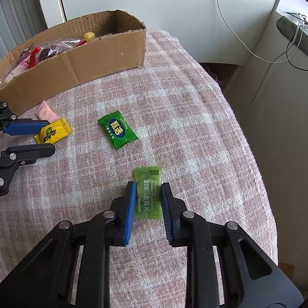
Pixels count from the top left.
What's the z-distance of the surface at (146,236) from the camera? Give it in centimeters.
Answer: 11.3cm.
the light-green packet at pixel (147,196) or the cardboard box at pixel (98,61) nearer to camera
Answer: The light-green packet.
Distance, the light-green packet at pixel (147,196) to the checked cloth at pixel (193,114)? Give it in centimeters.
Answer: 10.4cm.
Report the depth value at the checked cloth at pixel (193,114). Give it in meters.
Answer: 0.159m.
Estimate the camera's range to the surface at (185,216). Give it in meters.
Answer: 0.079m.
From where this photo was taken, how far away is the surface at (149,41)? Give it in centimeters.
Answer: 21.7cm.
